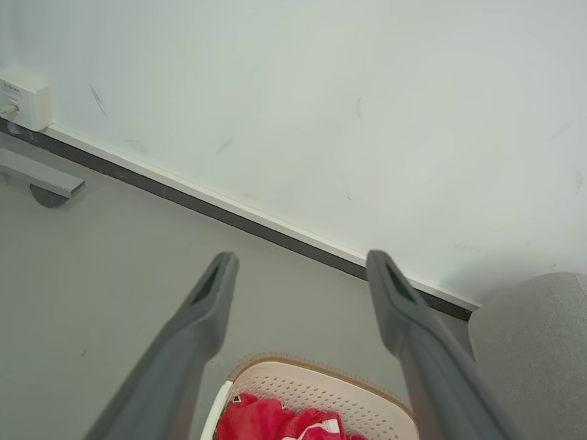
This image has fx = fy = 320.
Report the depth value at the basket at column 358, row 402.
44.4 cm
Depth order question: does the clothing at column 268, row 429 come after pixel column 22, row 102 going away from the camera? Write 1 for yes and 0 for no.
0
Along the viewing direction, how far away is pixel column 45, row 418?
38.3 cm
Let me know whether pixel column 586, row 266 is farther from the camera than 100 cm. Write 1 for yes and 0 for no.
0
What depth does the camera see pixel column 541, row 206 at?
60.8 cm
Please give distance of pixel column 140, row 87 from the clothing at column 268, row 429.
62.2 cm
